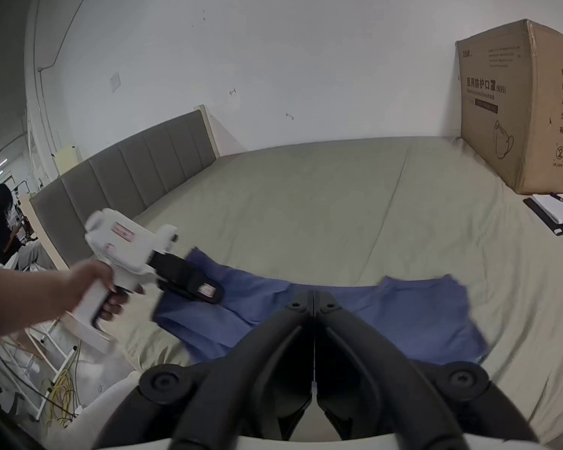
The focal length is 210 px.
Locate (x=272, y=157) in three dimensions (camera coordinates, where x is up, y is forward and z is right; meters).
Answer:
(0.335, 1.045, -0.048)

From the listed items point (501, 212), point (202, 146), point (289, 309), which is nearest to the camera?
point (289, 309)

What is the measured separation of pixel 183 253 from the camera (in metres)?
0.55

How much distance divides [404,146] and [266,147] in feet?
2.68

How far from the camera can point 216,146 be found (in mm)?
1407

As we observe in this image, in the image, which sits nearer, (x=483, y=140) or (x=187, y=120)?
(x=483, y=140)

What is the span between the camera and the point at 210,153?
134.5cm

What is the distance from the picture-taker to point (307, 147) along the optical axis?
106.4 centimetres

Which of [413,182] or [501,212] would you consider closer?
[501,212]

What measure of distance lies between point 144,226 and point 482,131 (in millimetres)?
1401

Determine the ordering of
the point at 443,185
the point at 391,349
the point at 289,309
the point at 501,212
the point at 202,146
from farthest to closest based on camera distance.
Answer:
the point at 202,146, the point at 443,185, the point at 501,212, the point at 289,309, the point at 391,349

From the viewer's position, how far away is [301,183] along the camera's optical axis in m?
0.71

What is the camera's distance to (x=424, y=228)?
0.38 meters

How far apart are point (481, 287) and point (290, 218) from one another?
44.6 centimetres

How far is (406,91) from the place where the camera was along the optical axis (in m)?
0.78

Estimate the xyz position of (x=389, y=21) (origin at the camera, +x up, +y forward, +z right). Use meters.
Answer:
(0.936, 0.590, 0.464)

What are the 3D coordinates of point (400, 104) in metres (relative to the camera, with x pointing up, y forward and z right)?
(0.592, 0.832, 0.575)

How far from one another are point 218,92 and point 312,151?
2.512ft

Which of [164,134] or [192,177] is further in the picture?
[192,177]

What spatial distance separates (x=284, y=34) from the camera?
81.5 cm

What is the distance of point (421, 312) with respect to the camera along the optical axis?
252 mm

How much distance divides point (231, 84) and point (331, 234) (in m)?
1.16

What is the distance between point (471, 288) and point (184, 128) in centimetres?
142.7
